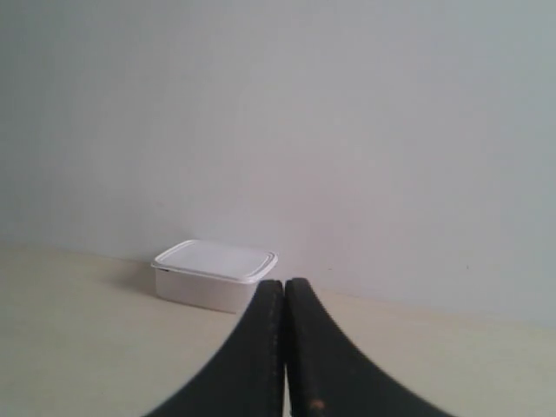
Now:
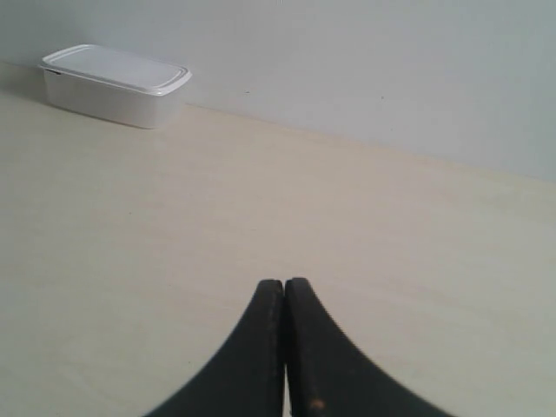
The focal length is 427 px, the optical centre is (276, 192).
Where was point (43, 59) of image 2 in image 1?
[155, 259]
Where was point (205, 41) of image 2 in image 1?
[289, 228]
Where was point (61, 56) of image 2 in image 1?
[169, 253]
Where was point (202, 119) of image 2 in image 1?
hidden
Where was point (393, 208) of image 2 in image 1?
[500, 393]
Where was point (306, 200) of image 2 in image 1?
hidden
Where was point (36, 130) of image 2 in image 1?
[147, 325]
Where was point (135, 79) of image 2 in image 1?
[230, 270]
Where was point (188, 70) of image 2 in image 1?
[274, 255]
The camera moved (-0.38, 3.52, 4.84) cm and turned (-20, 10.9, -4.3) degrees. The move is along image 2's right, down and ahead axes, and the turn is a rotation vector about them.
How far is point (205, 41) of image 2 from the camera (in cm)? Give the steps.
In image 1: (289, 228)
Lens distortion: small
Without the rotation = (289, 228) rotated by (20, -10.9, 4.3) degrees = (208, 73)
Shift in y = 73 - 41 = 32 px
Pixels from centre = 73 - 192 = -119 px
Depth = (focal length × move down - pixels from centre × move ahead) / shift = (427 × 3.52 - (-119) × 4.84) / 32 = (1503.04 - (-575.96)) / 32 = 2079 / 32 = 65.0 cm
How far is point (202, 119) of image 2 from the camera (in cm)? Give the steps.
In image 1: hidden, so can't triangulate
Depth ≈ 67.3 cm
